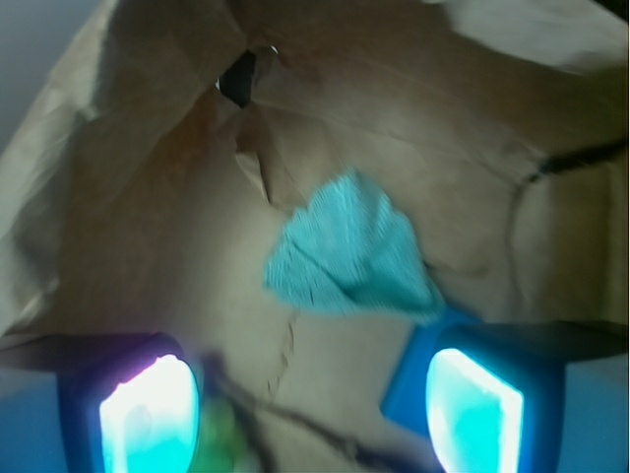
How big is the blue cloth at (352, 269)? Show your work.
Actual span ~ 6.9 cm
Endpoints: (296, 211), (394, 313)
Span in pixels = sqrt((394 - 296)**2 + (313 - 211)**2) = 141 px
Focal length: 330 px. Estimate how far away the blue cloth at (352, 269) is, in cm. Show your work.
Depth = focal length * actual span / span in pixels = 330 * 6.9 / 141 = 16.1 cm
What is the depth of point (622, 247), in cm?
14.2
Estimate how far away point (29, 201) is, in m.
0.07
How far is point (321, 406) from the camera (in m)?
0.17
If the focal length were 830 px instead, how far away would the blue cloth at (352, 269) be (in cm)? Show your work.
Depth = focal length * actual span / span in pixels = 830 * 6.9 / 141 = 40.6 cm
